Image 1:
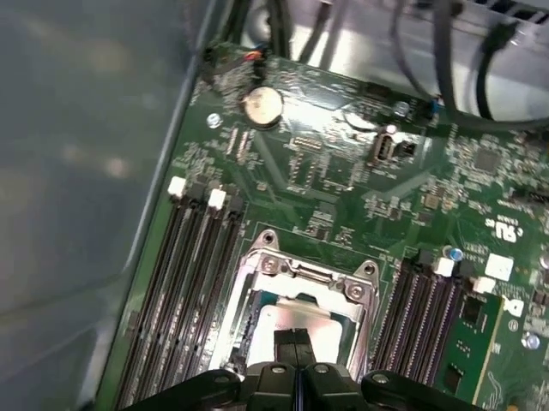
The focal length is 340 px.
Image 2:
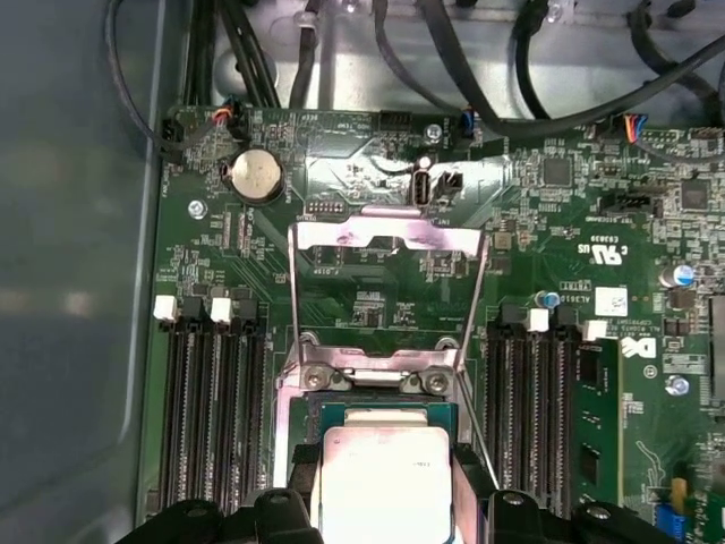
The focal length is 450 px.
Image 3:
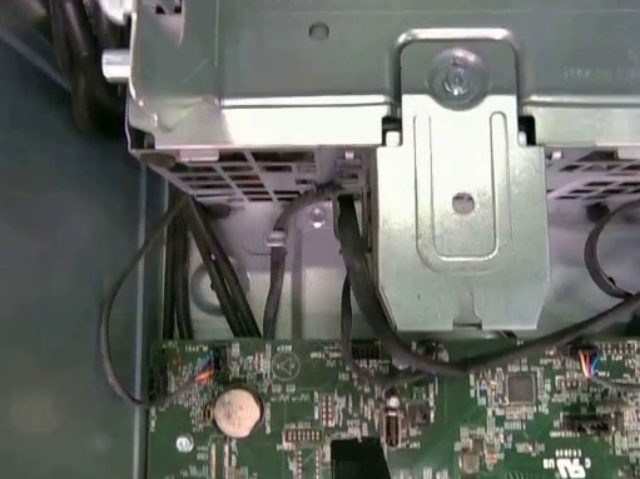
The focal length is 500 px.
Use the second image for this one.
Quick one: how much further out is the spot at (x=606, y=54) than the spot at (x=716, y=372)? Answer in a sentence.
The spot at (x=606, y=54) is farther by 27 millimetres.
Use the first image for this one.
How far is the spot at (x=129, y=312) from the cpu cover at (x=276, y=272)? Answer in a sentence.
My estimate is 81 millimetres.
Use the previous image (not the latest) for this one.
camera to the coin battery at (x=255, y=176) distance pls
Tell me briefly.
Maybe 177 millimetres.
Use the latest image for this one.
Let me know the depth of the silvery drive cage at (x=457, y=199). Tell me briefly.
Approximately 142 millimetres.
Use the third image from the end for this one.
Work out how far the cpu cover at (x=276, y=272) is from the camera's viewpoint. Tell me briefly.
Roughly 175 millimetres from the viewpoint.
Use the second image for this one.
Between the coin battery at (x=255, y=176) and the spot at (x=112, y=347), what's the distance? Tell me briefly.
81 millimetres or so.
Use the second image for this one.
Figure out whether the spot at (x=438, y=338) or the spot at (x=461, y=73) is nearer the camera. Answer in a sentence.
That's the spot at (x=461, y=73).
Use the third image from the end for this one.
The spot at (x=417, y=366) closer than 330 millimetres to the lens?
Yes
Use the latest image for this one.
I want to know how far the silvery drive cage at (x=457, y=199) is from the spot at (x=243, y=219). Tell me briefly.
roughly 126 millimetres
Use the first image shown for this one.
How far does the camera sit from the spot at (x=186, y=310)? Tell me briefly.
About 178 millimetres.
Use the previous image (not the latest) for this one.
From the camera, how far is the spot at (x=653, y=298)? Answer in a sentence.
It's about 181 millimetres away.
